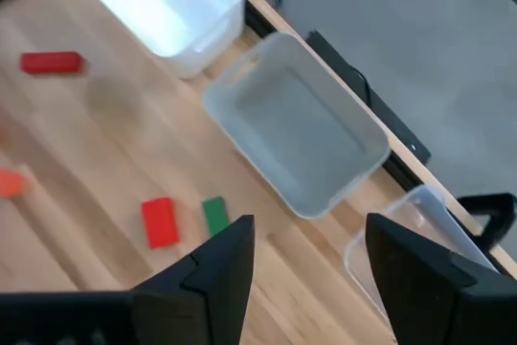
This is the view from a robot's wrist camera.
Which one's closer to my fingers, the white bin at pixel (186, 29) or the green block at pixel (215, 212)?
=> The green block
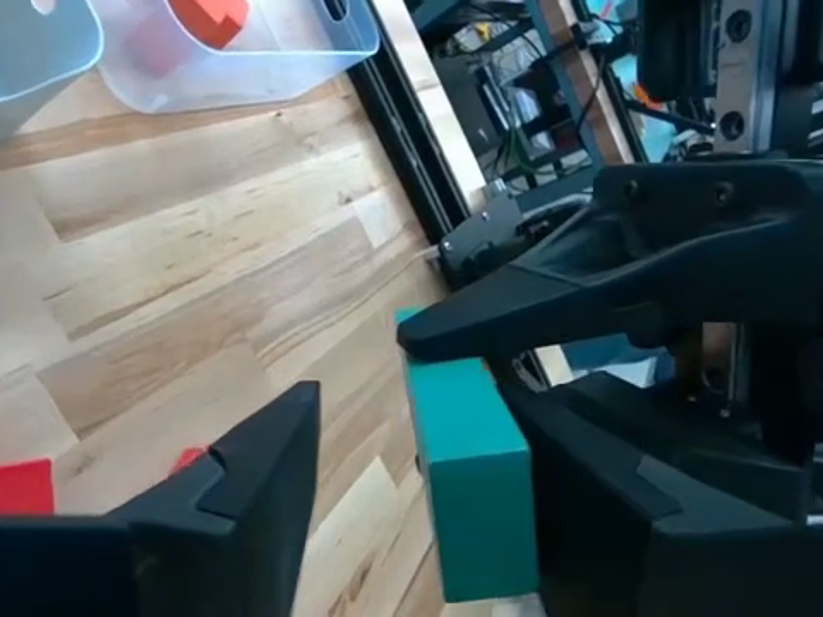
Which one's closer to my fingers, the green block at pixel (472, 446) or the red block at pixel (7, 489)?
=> The green block
